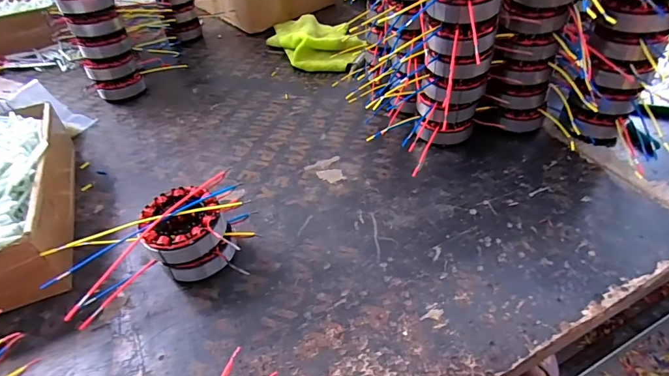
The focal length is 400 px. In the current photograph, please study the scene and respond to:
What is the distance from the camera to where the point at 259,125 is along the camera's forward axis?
2.266 ft

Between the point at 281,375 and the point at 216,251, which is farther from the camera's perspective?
the point at 216,251

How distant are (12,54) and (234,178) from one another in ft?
2.43

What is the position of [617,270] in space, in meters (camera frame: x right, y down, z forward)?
(0.307, 0.089, 0.428)

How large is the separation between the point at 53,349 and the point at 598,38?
75.5 centimetres

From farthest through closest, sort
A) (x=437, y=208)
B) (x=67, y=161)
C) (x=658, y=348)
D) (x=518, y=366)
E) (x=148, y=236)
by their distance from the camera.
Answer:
(x=658, y=348), (x=67, y=161), (x=437, y=208), (x=148, y=236), (x=518, y=366)

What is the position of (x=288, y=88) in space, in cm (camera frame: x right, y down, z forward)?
(-8.9, -19.3, 77.2)

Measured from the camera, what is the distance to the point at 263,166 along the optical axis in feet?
1.98

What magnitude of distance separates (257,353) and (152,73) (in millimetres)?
706

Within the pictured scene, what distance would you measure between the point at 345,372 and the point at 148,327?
0.688ft

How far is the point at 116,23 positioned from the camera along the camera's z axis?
714 millimetres

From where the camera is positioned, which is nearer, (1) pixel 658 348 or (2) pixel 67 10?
(2) pixel 67 10

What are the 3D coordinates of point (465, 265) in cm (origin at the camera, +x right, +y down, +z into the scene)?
(14.8, 8.8, 44.7)

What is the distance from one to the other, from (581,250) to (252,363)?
38.1 centimetres

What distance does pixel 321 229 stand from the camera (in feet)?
1.64

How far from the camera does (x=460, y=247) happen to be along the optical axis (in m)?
0.47

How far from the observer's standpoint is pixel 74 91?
0.82 metres

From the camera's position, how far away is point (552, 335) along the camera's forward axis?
0.38 meters

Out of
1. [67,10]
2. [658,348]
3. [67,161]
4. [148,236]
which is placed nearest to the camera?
[148,236]

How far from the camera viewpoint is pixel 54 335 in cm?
41.0

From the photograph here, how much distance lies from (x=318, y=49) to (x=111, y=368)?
25.70 inches

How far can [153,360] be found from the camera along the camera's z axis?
0.39 meters

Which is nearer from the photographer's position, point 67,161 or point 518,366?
point 518,366
